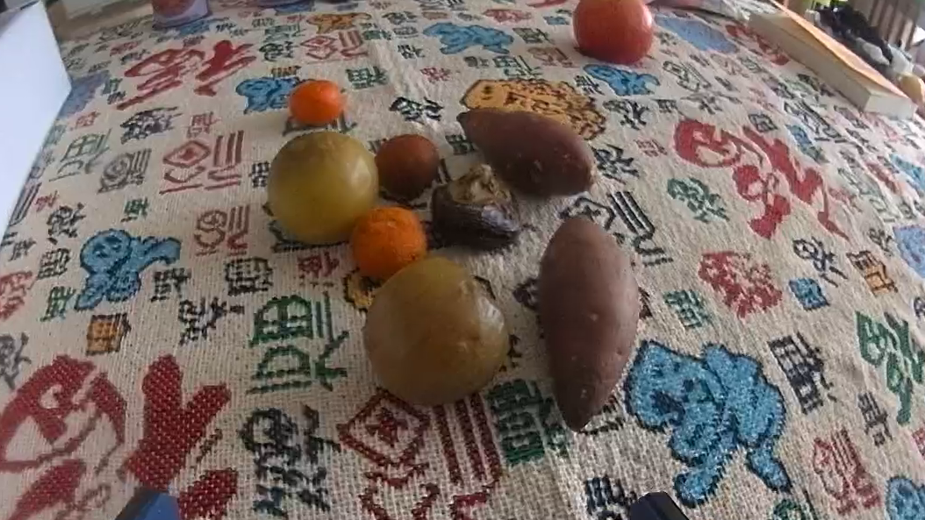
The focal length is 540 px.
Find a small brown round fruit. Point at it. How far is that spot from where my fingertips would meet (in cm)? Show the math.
Where the fingertips would meet: pixel (398, 481), depth ≈ 13.1 cm
Small brown round fruit: pixel (406, 167), depth ≈ 25.1 cm
Forward = object depth - fingertip depth = 25.1 - 13.1 = 12.0 cm
Right of the fingertips ≈ 0.4 cm
Down from the fingertips ≈ -11.7 cm
Straight-line distance = sqrt(forward^2 + right^2 + down^2) = sqrt(12.0^2 + 0.4^2 + (-11.7)^2) = 16.8 cm
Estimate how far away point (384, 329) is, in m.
0.174
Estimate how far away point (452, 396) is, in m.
0.178
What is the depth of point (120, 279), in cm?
23.9
